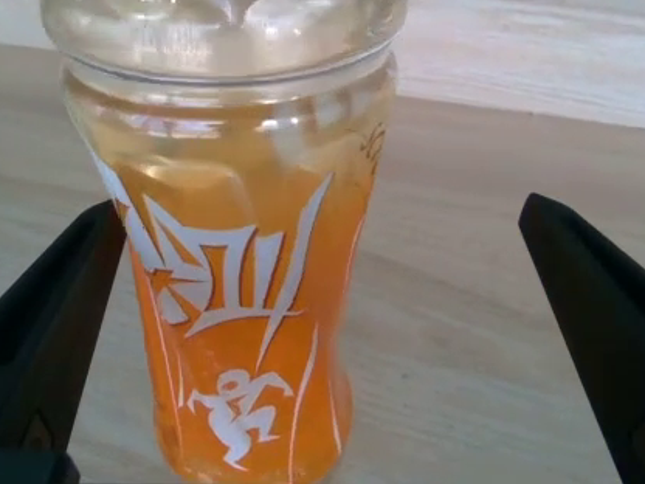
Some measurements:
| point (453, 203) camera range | 32.4 cm |
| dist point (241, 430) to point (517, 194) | 26.0 cm |
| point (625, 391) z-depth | 8.7 cm |
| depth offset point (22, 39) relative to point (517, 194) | 18.8 cm |
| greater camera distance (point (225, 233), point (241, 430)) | point (241, 430) |
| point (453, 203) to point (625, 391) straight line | 24.3 cm |
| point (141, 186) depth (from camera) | 8.5 cm |
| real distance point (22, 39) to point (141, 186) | 56.5 cm |
